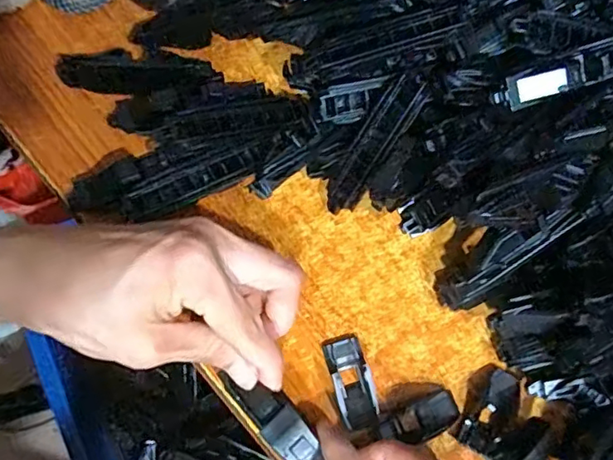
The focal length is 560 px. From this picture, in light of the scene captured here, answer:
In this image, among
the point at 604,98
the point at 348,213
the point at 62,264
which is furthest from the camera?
the point at 348,213

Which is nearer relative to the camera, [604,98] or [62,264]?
[62,264]

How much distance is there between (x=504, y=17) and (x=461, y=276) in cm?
12.6

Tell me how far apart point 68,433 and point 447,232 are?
483 mm

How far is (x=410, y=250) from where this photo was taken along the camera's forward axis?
29.2 cm

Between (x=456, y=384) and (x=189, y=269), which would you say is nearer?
(x=189, y=269)

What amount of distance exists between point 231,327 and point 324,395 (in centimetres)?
6.5

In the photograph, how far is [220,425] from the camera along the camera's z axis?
1.976 ft

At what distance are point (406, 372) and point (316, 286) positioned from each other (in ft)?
0.205

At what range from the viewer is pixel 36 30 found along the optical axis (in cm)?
31.1

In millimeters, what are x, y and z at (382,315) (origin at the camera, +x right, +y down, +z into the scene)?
(39, 43, 282)

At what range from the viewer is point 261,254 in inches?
9.86

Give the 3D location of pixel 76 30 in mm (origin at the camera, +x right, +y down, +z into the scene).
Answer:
(-125, -109, 314)

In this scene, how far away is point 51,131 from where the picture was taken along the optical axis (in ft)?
0.984

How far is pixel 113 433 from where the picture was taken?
0.595 m

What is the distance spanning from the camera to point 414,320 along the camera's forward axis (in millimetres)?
282

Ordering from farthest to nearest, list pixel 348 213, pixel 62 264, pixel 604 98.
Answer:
pixel 348 213, pixel 604 98, pixel 62 264

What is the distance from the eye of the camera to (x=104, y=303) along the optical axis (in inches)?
8.63

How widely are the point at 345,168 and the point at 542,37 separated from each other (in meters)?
0.112

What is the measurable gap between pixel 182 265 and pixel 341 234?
0.099m

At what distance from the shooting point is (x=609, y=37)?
0.837ft

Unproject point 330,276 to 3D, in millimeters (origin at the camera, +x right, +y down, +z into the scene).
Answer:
(12, 24, 286)

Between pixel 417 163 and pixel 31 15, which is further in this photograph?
pixel 31 15
